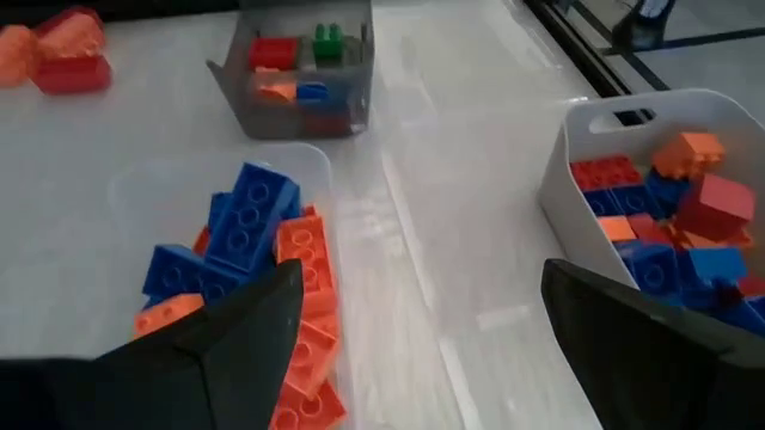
Out of the orange block at 163,314 and the blue block at 264,191, which one is the farther away? the blue block
Does the blue block at 264,191 surpass 9 centimetres in width? Answer yes or no. no
Range to the red block at 715,213? No need to be exact. 26 centimetres
If you measured the blue block at 264,191 with a tape, what would you get along its longest side? No need to be exact. 7 centimetres
